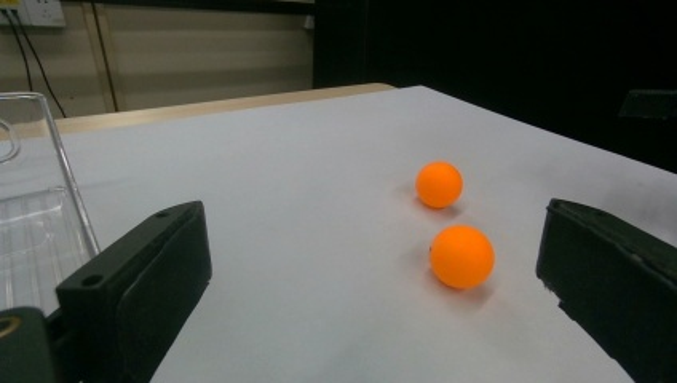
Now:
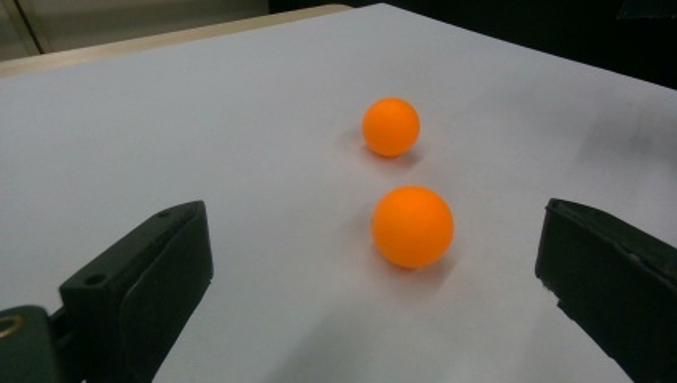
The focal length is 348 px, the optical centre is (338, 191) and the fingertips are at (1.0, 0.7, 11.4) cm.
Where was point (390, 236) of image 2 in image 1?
[444, 260]
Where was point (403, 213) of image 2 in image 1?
[457, 242]
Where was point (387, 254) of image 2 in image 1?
[441, 276]
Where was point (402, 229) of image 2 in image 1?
[455, 255]
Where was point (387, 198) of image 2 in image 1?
[441, 233]
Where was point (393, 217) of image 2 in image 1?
[448, 245]
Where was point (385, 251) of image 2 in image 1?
[439, 273]
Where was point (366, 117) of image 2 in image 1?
[419, 175]
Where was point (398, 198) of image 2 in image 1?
[451, 232]
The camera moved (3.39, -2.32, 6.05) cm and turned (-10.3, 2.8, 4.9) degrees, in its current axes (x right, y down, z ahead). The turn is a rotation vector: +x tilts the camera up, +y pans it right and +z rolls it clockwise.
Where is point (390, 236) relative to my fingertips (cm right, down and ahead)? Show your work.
In image 1: (444, 260)
Lens distortion: small
Corrected for the turn = (444, 260) rotated by (10.3, -2.8, -4.9) degrees = (427, 188)
Parallax in y = 188 - 236 = -48 px
Pixels from centre = 188 - 191 = -3 px
Depth = (focal length * move down - pixels from centre * move ahead) / parallax = (348 * (-2.32) - (-3) * 6.05) / (-48) = (-807.36 - (-18.15)) / (-48) = -789.21 / (-48) = 16.4 cm
Right of the camera = (x - centre x) * depth / focal length = (390 - 338) * 16.4 / 348 = 2.5 cm
Down from the camera = (y - centre y) * depth / focal length = (236 - 191) * 16.4 / 348 = 2.1 cm
From the fingertips = (right, down, depth) - fingertips = (2.5, 2.1, 16.4) - (1.0, 0.7, 11.4) = (1.5, 1.4, 5.0) cm
Between the fingers? no
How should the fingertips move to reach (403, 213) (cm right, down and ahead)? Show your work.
In image 1: (457, 242)
Lens distortion: small
Corrected for the turn = (457, 242) rotated by (10.3, -2.8, -4.9) degrees = (439, 169)
Parallax in y = 169 - 213 = -44 px
Pixels from centre = 169 - 191 = -22 px
Depth = (focal length * move down - pixels from centre * move ahead) / parallax = (348 * (-2.32) - (-22) * 6.05) / (-44) = (-807.36 - (-133.1)) / (-44) = -674.26 / (-44) = 15.3 cm
Right of the camera = (x - centre x) * depth / focal length = (403 - 338) * 15.3 / 348 = 2.9 cm
Down from the camera = (y - centre y) * depth / focal length = (213 - 191) * 15.3 / 348 = 1.0 cm
From the fingertips = (right, down, depth) - fingertips = (2.9, 1.0, 15.3) - (1.0, 0.7, 11.4) = (1.9, 0.3, 3.9) cm
Between the fingers? no
